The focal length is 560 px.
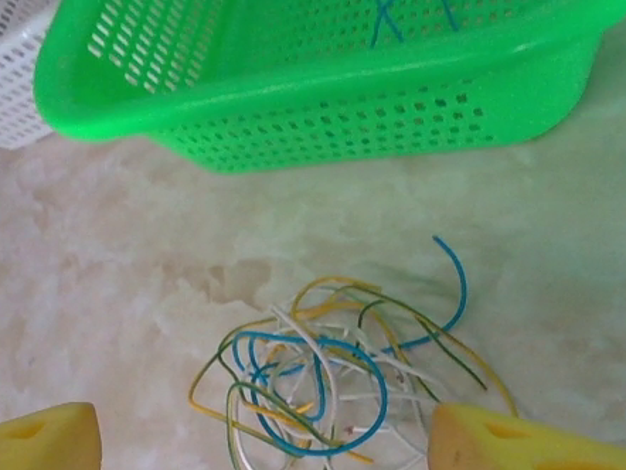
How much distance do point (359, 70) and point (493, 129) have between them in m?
0.078

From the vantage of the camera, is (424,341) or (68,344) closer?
(424,341)

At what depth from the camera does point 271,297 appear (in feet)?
0.882

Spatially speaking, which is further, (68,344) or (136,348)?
(68,344)

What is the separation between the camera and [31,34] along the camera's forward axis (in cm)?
33.2

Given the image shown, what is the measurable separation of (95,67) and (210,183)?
9.3 cm

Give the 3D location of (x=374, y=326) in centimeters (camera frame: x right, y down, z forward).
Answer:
(2.5, 3.8, 23.7)

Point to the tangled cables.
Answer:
(319,392)

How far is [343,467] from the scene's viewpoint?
216 millimetres

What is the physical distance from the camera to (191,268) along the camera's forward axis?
30.3 cm

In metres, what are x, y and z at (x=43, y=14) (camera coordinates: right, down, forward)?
(-0.165, -0.135, 0.324)

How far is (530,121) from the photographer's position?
0.222 metres

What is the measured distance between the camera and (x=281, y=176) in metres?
0.303

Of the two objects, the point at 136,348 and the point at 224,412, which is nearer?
the point at 224,412

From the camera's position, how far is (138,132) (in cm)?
21.2

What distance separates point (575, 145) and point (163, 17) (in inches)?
9.01

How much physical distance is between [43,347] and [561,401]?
0.937ft

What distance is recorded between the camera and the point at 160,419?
0.873 ft
